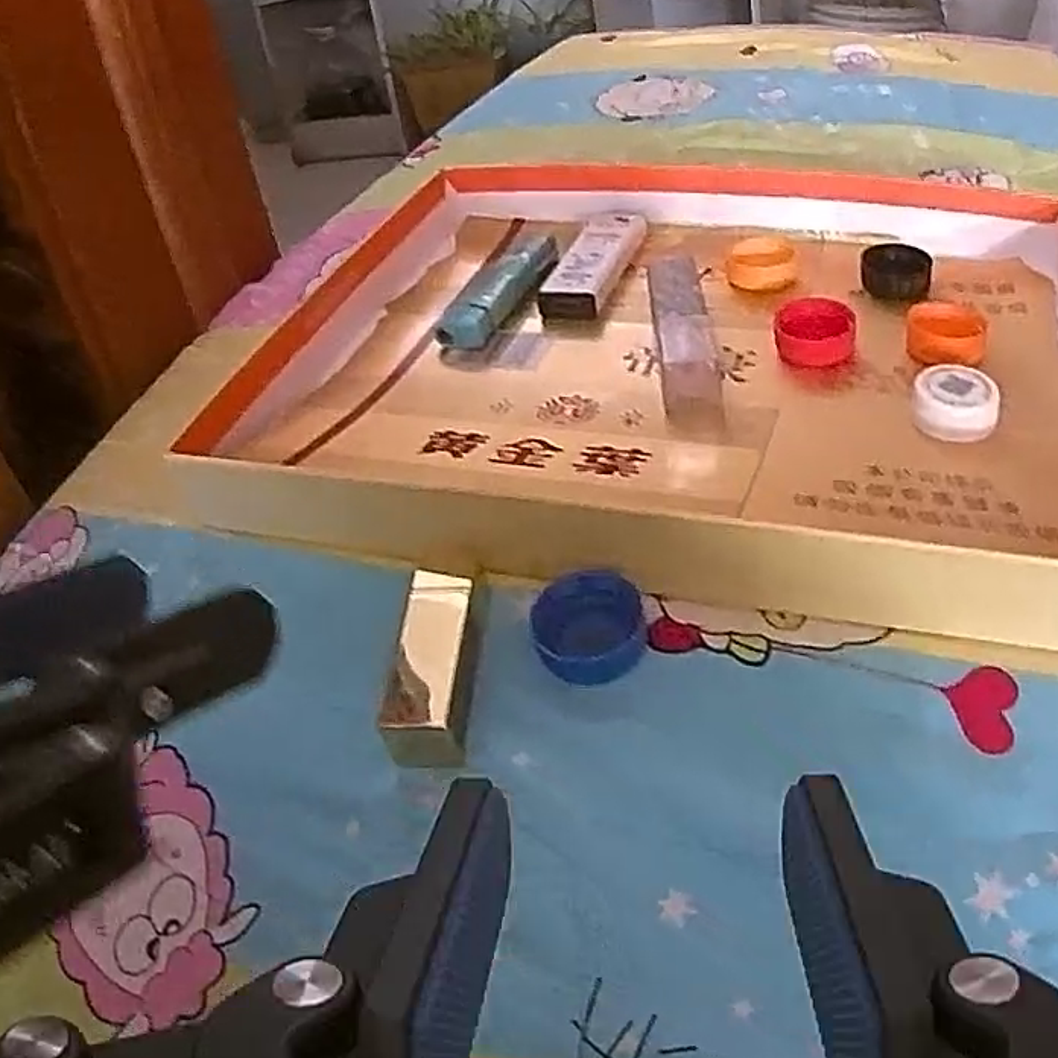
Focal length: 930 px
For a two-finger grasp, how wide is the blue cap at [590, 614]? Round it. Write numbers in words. three centimetres
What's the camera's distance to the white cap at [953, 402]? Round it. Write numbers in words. twenty-nine centimetres
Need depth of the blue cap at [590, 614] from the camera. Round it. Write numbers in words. twenty-five centimetres
